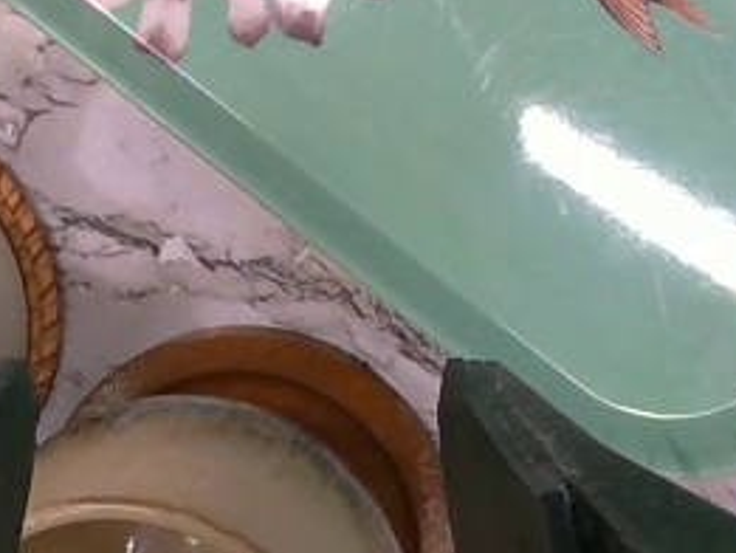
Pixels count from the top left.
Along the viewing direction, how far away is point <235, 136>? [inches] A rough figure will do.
about 11 inches

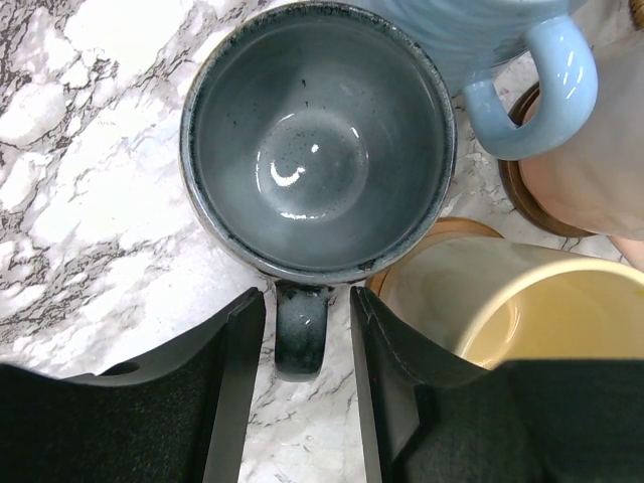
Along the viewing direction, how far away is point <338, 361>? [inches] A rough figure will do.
about 9 inches

